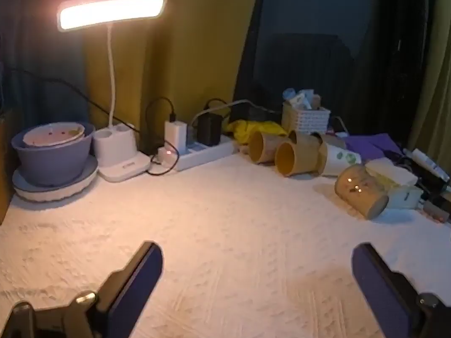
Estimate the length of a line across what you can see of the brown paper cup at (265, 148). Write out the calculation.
Actual size ≈ 6.3 cm
Edge pixels: (263, 162), (269, 133)
Size in the image = sqrt((269 - 263)^2 + (162 - 133)^2) = 30 px
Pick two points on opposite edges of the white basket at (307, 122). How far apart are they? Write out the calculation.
Actual size ≈ 11.9 cm
Edge pixels: (282, 117), (327, 123)
Size in the image = sqrt((327 - 282)^2 + (123 - 117)^2) = 45 px
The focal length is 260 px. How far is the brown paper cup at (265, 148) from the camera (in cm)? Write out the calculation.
Distance = focal length * actual size / size in the image = 260 * 6.3 / 30 = 54.6 cm
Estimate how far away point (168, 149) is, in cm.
50.3
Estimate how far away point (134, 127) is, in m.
0.474
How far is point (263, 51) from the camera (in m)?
0.636
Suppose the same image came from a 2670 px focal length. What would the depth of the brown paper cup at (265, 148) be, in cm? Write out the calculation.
Distance = focal length * actual size / size in the image = 2670 * 6.3 / 30 = 560.7 cm
